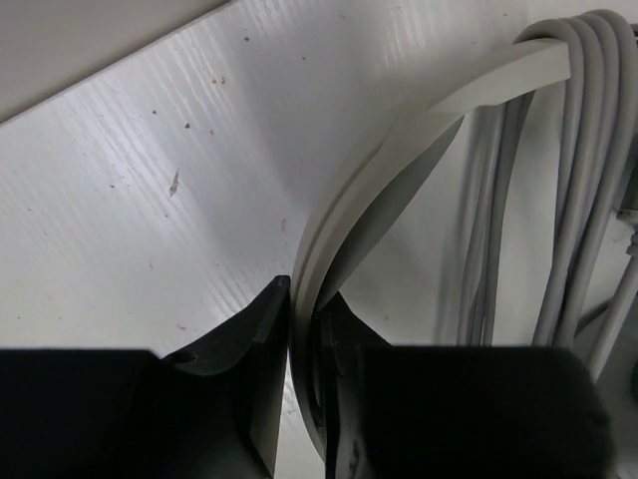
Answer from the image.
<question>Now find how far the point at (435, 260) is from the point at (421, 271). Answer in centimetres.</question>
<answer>~0.8 centimetres</answer>
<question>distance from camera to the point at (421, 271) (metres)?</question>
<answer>That's 0.184 metres.</answer>
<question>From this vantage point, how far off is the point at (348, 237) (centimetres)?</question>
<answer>Roughly 11.1 centimetres.</answer>
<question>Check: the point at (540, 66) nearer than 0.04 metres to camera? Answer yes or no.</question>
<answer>no</answer>
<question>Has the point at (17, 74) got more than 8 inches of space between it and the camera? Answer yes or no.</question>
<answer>no</answer>
